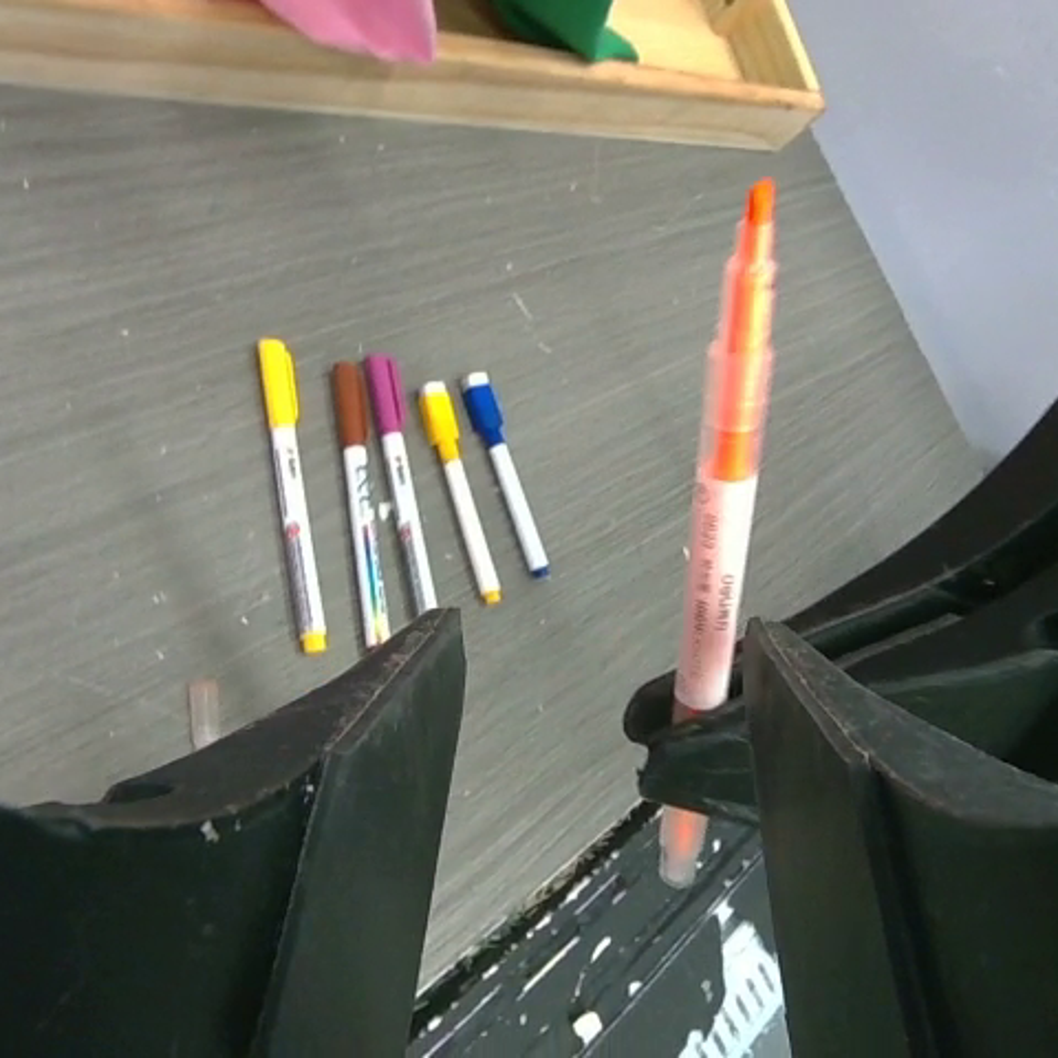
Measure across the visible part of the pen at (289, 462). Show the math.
True size ~ 14.3 cm
Edge pixels: (272, 337), (317, 654)
Size in pixels = sqrt((317 - 272)**2 + (654 - 337)**2) = 320 px
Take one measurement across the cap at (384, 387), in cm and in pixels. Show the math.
True size ~ 3.8 cm
Edge pixels: (380, 356), (392, 433)
Size in pixels = sqrt((392 - 380)**2 + (433 - 356)**2) = 78 px
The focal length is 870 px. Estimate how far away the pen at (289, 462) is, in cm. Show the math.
Depth = focal length * true size / size in pixels = 870 * 14.3 / 320 = 38.9 cm
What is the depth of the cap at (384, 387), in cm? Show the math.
Depth = focal length * true size / size in pixels = 870 * 3.8 / 78 = 42.4 cm
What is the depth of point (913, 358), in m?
0.725
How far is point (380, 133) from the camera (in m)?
0.463
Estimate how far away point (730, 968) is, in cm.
44.8
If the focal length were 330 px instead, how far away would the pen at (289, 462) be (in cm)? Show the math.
Depth = focal length * true size / size in pixels = 330 * 14.3 / 320 = 14.7 cm
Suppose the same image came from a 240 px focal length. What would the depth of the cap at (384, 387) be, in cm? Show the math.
Depth = focal length * true size / size in pixels = 240 * 3.8 / 78 = 11.7 cm
